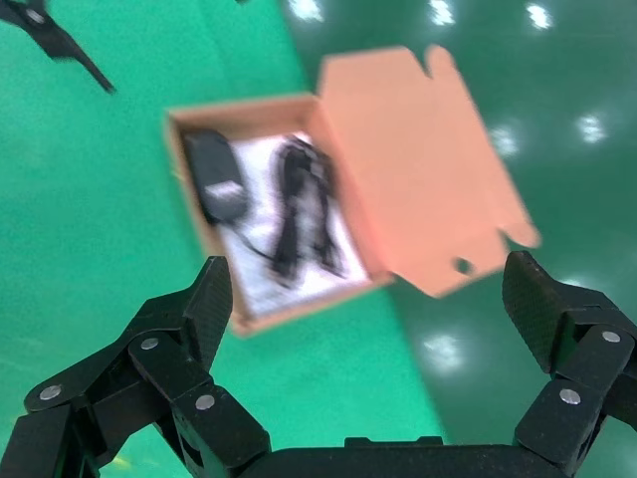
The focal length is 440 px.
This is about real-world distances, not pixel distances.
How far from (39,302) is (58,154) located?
0.521 ft

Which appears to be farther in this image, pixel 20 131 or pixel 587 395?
pixel 20 131

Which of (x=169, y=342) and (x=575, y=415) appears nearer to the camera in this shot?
(x=575, y=415)

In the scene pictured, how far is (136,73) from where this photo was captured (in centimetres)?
53.7

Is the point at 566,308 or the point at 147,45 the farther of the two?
the point at 147,45

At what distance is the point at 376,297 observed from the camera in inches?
22.09

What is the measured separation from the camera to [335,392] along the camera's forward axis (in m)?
0.496

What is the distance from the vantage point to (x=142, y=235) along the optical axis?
1.551ft

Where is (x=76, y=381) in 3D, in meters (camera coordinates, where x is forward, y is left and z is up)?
(0.092, 0.050, -0.030)

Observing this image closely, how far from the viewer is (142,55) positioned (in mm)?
549

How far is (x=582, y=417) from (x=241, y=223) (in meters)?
0.480

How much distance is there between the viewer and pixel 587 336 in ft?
0.316

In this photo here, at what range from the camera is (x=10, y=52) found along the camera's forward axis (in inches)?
19.35

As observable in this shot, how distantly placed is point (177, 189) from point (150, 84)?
14.3 centimetres

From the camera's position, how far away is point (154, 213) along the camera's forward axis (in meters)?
0.485

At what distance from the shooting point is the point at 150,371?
0.304ft

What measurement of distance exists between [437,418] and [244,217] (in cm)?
34.6

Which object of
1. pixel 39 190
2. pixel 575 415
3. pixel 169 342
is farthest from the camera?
pixel 39 190

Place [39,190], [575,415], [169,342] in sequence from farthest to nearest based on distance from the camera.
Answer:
[39,190] > [169,342] > [575,415]

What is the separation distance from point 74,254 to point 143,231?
0.069m

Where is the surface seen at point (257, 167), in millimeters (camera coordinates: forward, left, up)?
(565, 78, 92)

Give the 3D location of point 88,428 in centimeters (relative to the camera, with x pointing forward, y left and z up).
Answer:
(9.0, 4.7, -3.9)

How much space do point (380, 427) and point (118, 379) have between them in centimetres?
46.0
